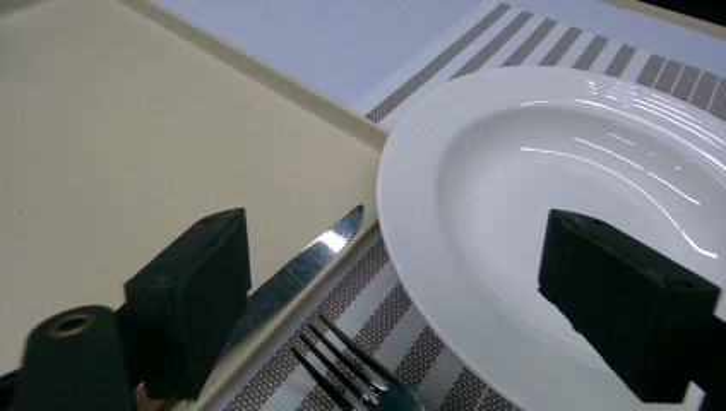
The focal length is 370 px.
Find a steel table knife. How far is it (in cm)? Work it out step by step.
Pixel: (302, 273)
Edges: (280, 268), (300, 290)
Span in pixels = √((300 - 280)² + (290 - 268)²) = 30 px
True span ≈ 1.5 cm
Distance = focal length × true span / span in pixels = 370 × 1.5 / 30 = 18.5 cm
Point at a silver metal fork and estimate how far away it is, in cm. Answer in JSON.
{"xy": [357, 375], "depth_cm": 15.5}
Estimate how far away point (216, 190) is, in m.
0.212
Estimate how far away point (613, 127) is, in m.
0.220
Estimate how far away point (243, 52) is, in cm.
27.1
